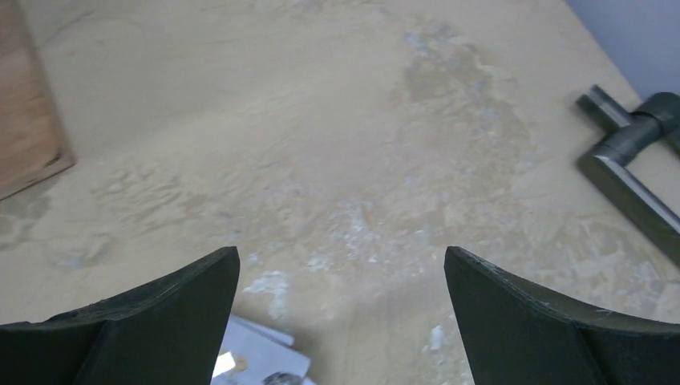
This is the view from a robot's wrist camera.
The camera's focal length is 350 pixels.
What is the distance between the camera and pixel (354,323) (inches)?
Around 9.7 inches.
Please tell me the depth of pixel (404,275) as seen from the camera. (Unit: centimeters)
I'd estimate 25.5 centimeters.
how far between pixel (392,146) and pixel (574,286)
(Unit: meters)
I'd say 0.171 meters.
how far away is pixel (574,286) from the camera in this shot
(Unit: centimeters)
About 25.0 centimeters.
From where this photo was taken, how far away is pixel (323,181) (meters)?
About 0.280 meters from the camera.
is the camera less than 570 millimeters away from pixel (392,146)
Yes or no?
yes
